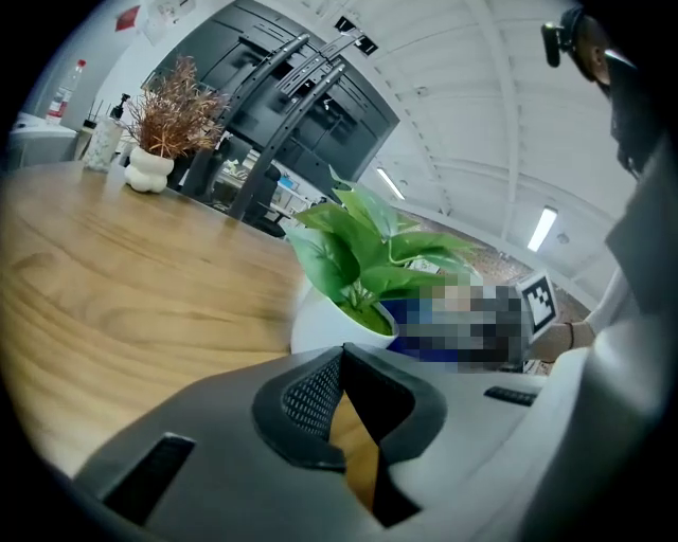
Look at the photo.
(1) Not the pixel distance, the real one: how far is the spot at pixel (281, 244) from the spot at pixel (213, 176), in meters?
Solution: approximately 1.342 meters
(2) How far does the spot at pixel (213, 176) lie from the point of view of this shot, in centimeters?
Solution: approximately 107.2 centimeters
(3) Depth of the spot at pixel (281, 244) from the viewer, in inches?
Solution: approximately 18.6 inches
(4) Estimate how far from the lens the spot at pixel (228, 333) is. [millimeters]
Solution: approximately 124 millimeters
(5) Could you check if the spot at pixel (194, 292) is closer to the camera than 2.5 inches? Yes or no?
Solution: no
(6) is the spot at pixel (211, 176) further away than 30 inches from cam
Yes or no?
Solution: yes
